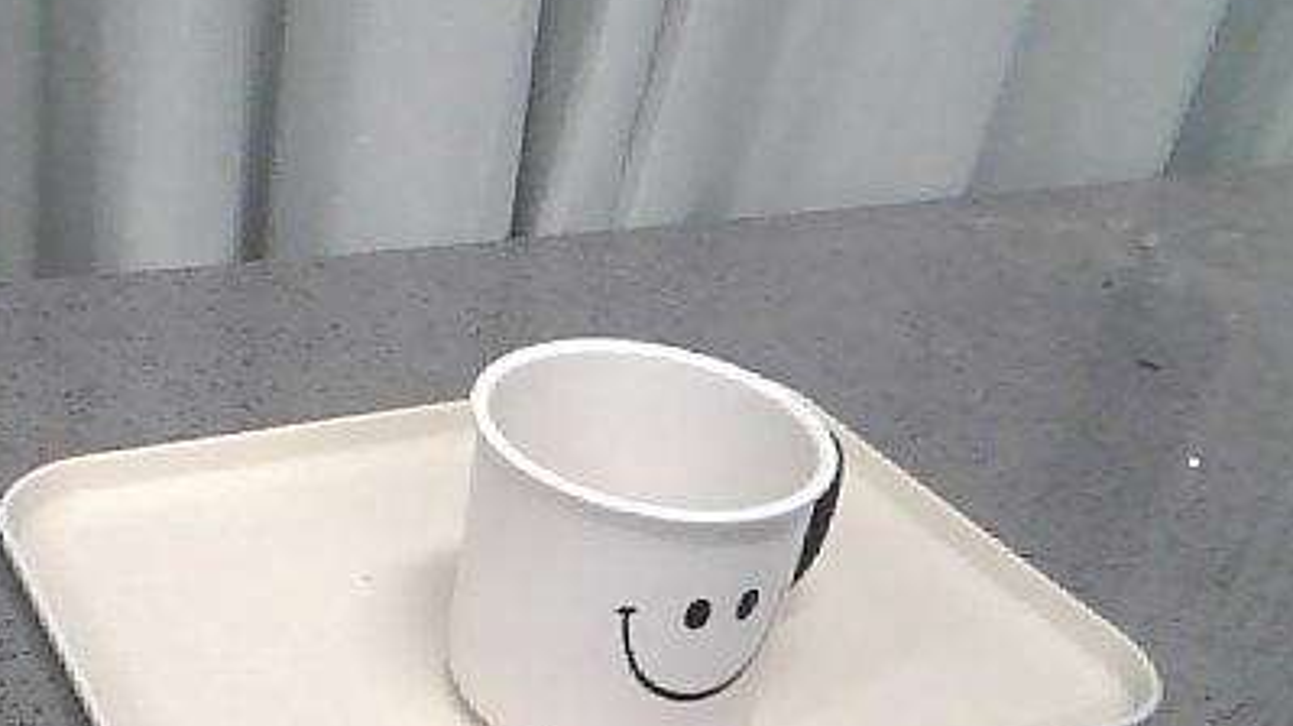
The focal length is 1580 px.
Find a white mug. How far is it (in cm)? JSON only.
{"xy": [604, 465], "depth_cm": 44.1}
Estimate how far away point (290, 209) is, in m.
0.704
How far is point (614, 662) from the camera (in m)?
0.380
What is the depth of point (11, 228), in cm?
64.7
